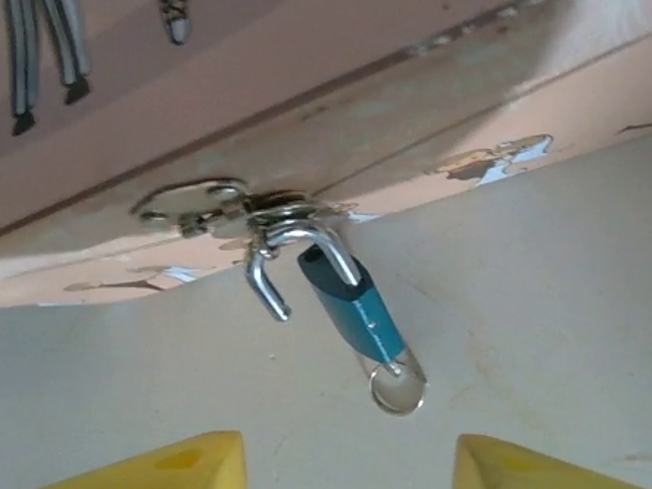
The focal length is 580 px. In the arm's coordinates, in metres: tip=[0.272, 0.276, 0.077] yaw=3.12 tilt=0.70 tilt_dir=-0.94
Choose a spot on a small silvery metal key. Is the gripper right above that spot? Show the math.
Small silvery metal key: pixel (398, 386)
Spot straight below the gripper: (465, 398)
Gap right in the image ~ -0.019 m
Gap up in the image ~ 0.002 m
Image right, in the arm's axes = (cos(yaw), sin(yaw)) = (cos(3.12), sin(3.12)) = (-1.000, 0.022)
Image up, in the arm's axes = (-sin(yaw), cos(yaw)) = (-0.022, -1.000)
Move = gap right * image right + gap up * image up = -0.019 * (-1.000, 0.022) + 0.002 * (-0.022, -1.000) = (0.019, -0.002) m
Goal = tip + move = (0.272, 0.276) + (0.019, -0.002) = (0.291, 0.274) m
Length of the move = sqrt(0.019**2 + (-0.002)**2) = 0.019 m
Lined up (within 0.02 m)? 0.019 < 0.02, so yes
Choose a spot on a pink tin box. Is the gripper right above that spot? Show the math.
Pink tin box: pixel (318, 34)
Spot straight below the gripper: (465, 398)
Gap right in the image ~ 0.006 m (measured in the arm's xy plane; from this camera angle, the point appears left of the landing spot)
Gap up in the image ~ 0.061 m
Image right, in the arm's axes = (cos(yaw), sin(yaw)) = (cos(3.12), sin(3.12)) = (-1.000, 0.022)
Image up, in the arm's axes = (-sin(yaw), cos(yaw)) = (-0.022, -1.000)
Move = gap right * image right + gap up * image up = 0.006 * (-1.000, 0.022) + 0.061 * (-0.022, -1.000) = (-0.007, -0.061) m
Goal = tip + move = (0.272, 0.276) + (-0.007, -0.061) = (0.265, 0.215) m
Length of the move = sqrt((-0.007)**2 + (-0.061)**2) = 0.061 m
Lined up (within 0.02 m)? 0.061 >= 0.02, so no
